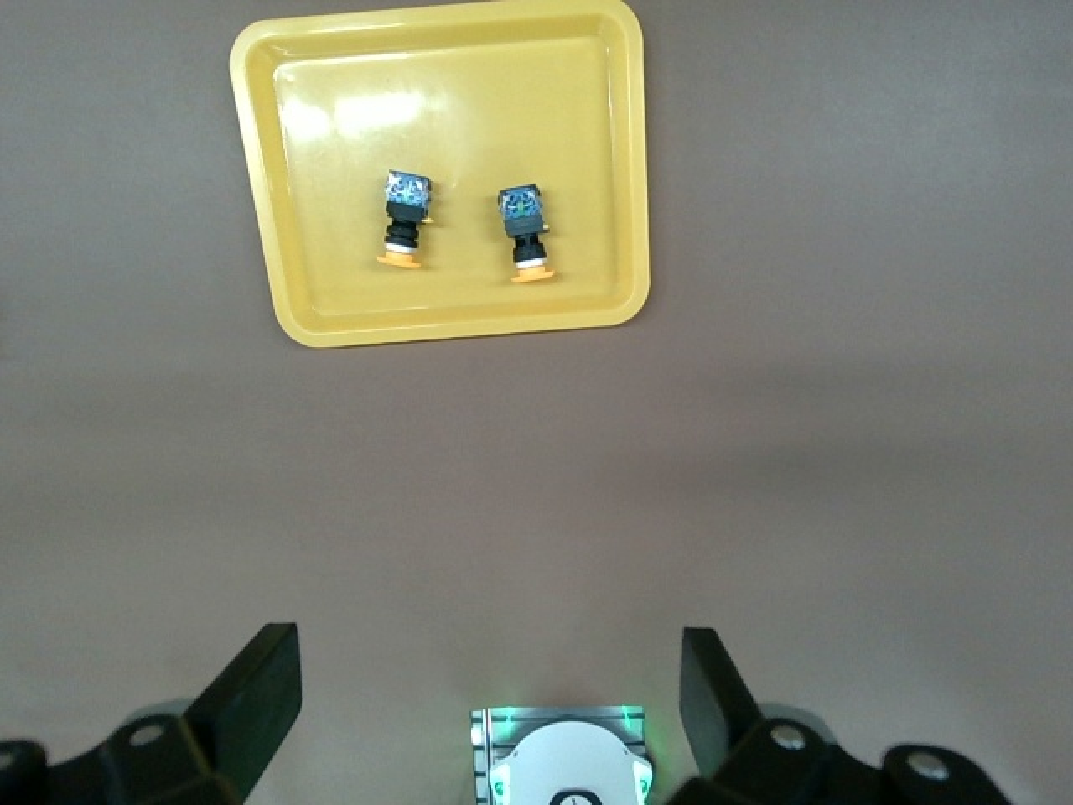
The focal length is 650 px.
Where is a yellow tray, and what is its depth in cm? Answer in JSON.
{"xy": [455, 319], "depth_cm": 58.9}
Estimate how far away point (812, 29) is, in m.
0.541
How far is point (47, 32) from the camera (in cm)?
54.1
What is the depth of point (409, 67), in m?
0.549
